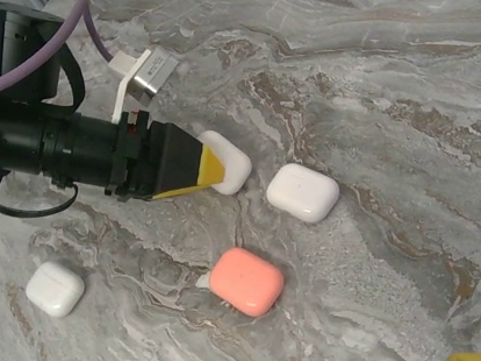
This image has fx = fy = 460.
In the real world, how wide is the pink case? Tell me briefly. The breadth of the pink case is about 59 millimeters.
